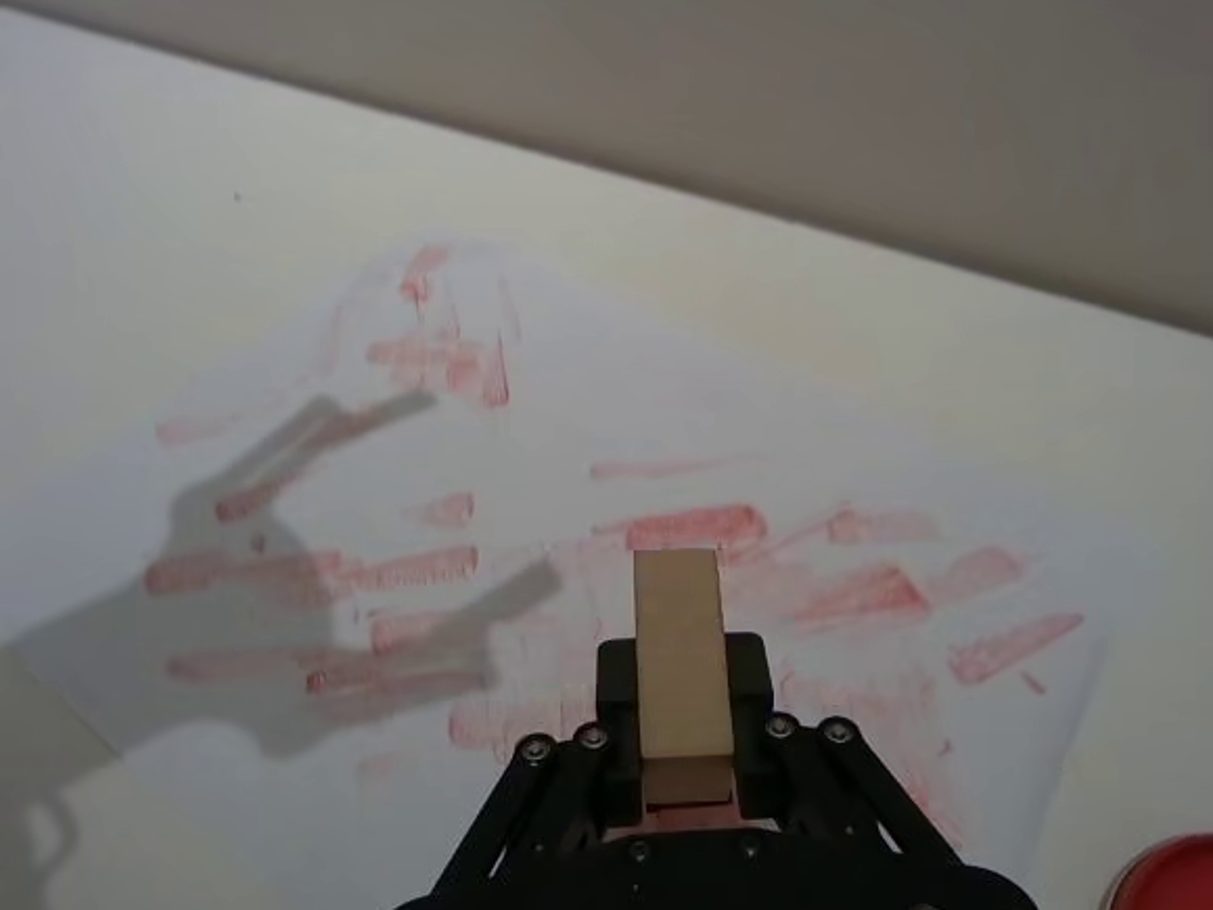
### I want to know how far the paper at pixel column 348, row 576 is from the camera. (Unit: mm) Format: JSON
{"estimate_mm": 241}

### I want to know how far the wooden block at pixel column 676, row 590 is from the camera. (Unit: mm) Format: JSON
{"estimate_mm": 173}

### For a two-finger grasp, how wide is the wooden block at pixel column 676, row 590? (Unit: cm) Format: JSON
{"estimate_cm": 1.8}

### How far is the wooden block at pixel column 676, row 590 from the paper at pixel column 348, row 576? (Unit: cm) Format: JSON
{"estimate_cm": 11.7}

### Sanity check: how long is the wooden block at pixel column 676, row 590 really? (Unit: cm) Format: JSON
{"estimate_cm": 5.0}

